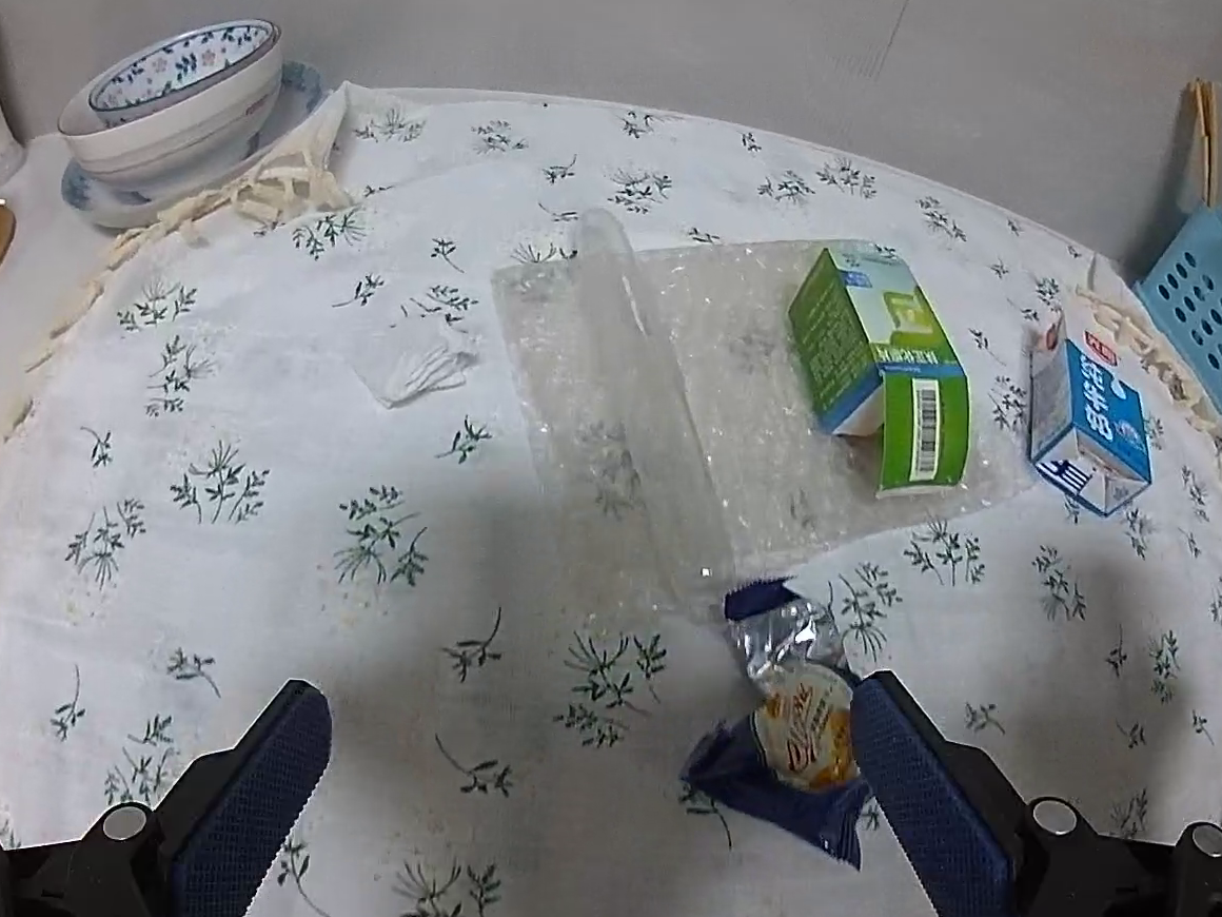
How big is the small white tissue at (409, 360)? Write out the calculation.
True size ≈ 5.5 cm
Opposite edges: (359, 377), (475, 338)
Size in pixels = √((475 − 359)² + (377 − 338)²) = 122 px
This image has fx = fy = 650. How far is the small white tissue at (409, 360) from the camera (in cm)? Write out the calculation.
Depth = focal length × true size / size in pixels = 650 × 5.5 / 122 = 29.3 cm
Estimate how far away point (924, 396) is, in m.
0.237
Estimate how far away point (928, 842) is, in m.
0.076
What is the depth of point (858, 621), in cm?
24.3
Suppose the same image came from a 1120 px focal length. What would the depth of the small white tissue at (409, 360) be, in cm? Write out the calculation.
Depth = focal length × true size / size in pixels = 1120 × 5.5 / 122 = 50.5 cm
